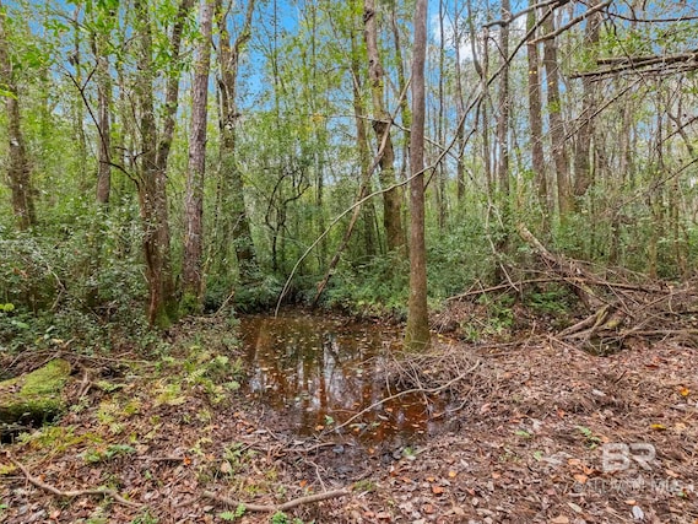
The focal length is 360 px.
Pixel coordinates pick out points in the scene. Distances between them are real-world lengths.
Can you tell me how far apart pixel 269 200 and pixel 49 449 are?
8891 millimetres

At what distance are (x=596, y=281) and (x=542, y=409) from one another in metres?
3.56

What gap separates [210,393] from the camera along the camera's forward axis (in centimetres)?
447

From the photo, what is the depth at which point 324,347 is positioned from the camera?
7242mm

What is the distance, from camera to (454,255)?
825 centimetres

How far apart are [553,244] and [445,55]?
28.4 ft

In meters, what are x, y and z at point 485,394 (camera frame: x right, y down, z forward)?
(1.60, 1.56, 4.36)

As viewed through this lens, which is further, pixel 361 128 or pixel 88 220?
pixel 361 128

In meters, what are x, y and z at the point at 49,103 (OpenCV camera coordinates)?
(-7.30, -3.86, 8.50)

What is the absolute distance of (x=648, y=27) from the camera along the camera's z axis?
174 inches

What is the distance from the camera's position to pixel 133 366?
185 inches

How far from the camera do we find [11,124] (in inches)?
259

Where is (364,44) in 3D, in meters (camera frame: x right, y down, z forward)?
(0.45, -6.34, 10.62)

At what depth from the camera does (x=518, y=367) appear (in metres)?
4.77

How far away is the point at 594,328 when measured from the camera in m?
5.75

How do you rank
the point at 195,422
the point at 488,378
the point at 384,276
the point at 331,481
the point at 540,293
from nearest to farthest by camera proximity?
the point at 331,481, the point at 195,422, the point at 488,378, the point at 540,293, the point at 384,276

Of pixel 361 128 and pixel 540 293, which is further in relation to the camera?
pixel 361 128

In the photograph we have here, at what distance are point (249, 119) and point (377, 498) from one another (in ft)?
34.3

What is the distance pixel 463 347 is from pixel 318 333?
138 inches

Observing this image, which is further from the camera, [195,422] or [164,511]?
[195,422]

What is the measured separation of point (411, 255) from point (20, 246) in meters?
5.40

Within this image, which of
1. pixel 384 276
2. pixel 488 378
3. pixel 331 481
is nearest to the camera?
pixel 331 481

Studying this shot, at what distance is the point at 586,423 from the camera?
11.2 ft
